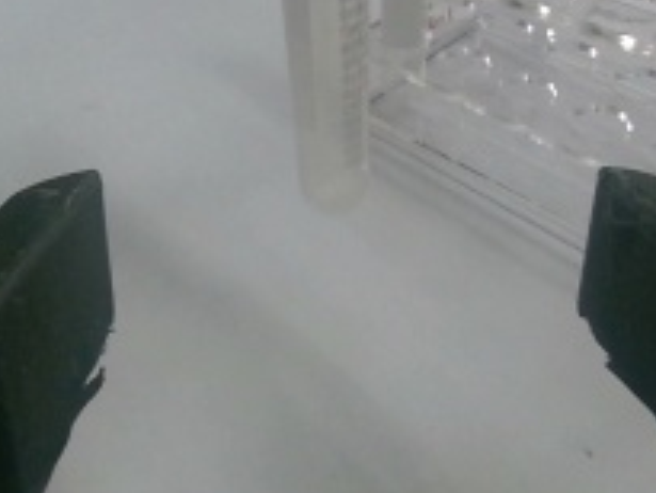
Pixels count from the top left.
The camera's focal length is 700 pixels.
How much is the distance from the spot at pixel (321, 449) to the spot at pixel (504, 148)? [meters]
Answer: Approx. 0.109m.
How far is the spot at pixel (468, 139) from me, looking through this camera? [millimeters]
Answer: Approx. 228mm.
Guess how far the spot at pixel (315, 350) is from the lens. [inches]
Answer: Approx. 7.6in.
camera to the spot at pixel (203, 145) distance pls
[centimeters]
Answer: Approx. 25.5cm.
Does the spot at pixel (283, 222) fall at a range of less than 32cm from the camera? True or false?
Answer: True.
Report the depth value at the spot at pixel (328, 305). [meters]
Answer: Approx. 0.203m.
